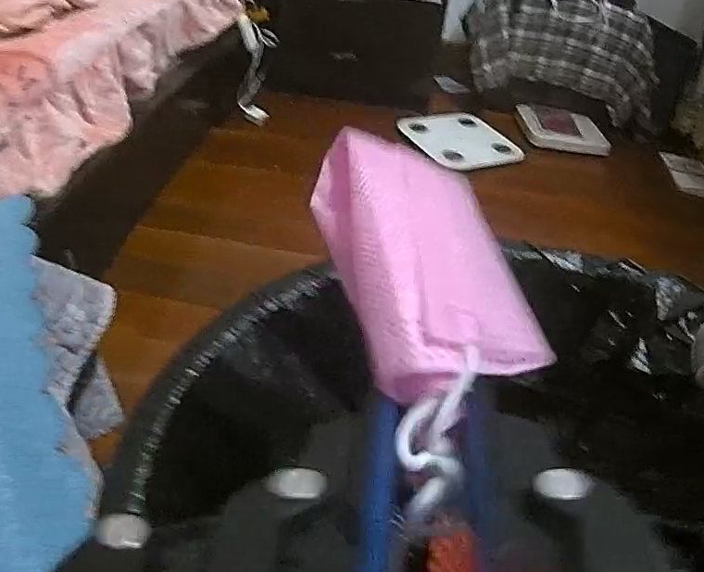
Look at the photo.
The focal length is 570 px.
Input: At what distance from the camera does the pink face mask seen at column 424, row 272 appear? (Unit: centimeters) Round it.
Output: ~12 centimeters
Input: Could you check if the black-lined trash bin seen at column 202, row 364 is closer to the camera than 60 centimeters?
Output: yes
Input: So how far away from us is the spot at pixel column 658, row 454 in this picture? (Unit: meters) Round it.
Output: ~0.29 meters
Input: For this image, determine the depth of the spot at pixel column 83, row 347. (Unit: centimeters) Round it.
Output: ~44 centimeters
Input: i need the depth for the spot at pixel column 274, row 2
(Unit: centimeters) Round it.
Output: ~160 centimeters
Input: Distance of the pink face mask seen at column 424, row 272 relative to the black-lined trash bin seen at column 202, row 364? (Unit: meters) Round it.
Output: ~0.16 meters
